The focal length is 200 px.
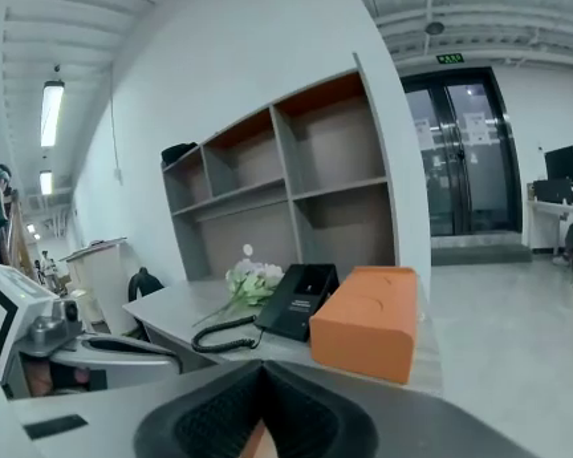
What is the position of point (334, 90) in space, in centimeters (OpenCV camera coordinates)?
(13.7, -37.8, 50.1)

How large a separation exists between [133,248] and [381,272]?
1.834 m

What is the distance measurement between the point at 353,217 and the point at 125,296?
1.720 m

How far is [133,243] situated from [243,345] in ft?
5.351

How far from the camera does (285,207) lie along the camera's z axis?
27.85 inches

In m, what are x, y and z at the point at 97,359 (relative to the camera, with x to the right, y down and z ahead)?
(-0.138, 0.092, 0.088)

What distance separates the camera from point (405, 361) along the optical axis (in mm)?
195

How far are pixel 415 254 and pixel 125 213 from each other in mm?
1951

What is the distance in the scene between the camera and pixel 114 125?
1.306 m

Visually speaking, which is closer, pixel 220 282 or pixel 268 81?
pixel 268 81

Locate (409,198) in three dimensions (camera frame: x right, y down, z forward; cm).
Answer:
(34.1, -9.1, 52.2)

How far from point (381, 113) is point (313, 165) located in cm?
25.1

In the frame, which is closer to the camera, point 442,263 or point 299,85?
point 299,85

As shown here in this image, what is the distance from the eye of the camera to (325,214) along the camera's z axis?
645 millimetres

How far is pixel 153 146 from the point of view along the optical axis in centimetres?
103.4

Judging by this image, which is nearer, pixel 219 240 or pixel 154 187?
pixel 219 240

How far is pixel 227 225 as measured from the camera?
0.848 m

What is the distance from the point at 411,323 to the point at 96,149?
2.913 m

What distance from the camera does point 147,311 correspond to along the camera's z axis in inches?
21.54

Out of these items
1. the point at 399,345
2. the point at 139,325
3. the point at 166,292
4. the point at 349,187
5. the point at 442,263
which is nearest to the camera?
the point at 399,345

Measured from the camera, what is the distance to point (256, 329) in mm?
383

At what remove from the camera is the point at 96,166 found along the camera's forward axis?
67.02 inches

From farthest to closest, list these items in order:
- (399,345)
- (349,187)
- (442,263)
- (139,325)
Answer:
1. (442,263)
2. (139,325)
3. (349,187)
4. (399,345)
